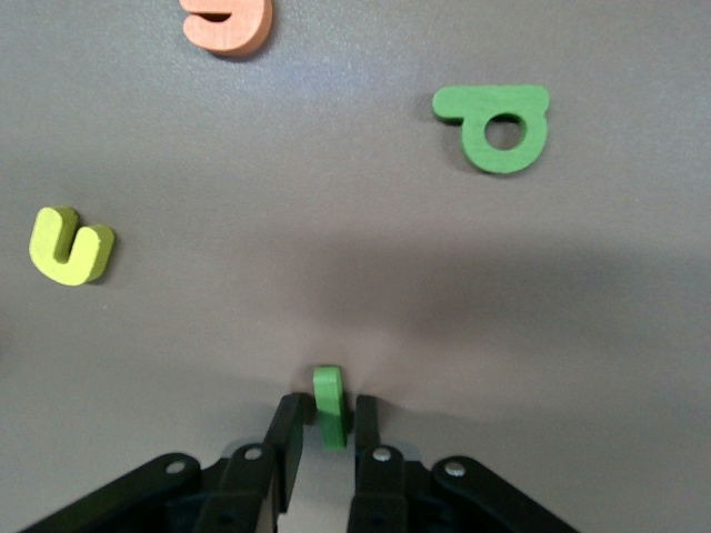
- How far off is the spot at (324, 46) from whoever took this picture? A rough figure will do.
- 130 mm
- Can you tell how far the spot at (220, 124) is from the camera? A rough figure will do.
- 138 mm
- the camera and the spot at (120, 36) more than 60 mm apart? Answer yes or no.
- yes
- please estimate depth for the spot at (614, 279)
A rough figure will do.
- 137 mm
